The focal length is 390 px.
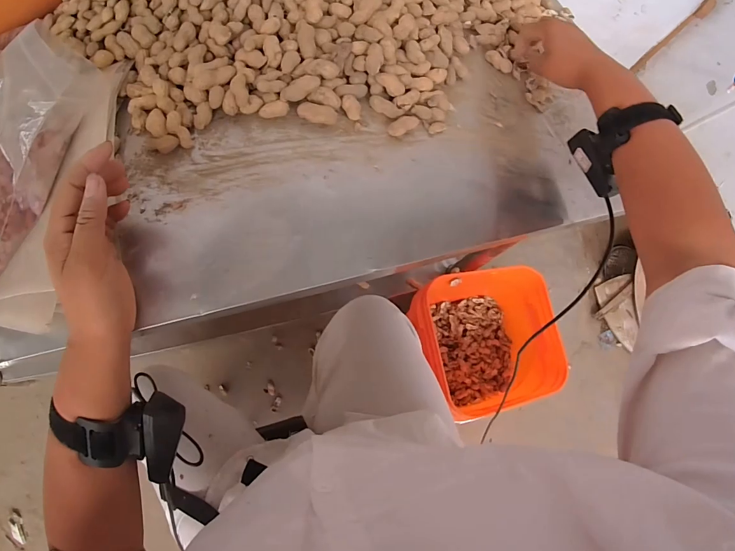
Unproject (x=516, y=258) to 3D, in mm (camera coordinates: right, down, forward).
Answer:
(576, -66, 1435)

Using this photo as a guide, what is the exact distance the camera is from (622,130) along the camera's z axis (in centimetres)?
25.9

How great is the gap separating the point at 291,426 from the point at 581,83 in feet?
1.927

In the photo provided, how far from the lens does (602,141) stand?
11.13 inches

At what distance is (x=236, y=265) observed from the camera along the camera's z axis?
0.920 feet

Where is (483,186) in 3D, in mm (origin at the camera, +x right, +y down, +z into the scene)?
(110, -85, 354)

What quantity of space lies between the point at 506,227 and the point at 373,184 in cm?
12.9

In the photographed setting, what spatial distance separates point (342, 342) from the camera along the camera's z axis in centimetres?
56.4

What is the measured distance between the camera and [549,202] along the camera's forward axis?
0.387 metres

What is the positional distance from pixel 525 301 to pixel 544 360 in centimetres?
15.4

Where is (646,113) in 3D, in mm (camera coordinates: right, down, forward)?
(228, -137, 243)

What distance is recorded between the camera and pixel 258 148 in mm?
315

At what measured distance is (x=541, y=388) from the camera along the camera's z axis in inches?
33.21

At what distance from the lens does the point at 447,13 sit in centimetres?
37.2

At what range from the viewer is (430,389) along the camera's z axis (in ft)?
1.780

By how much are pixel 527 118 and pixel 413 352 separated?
357mm
